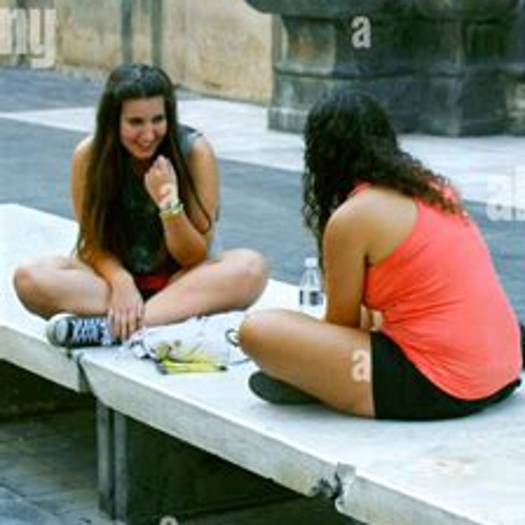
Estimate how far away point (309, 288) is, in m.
6.66
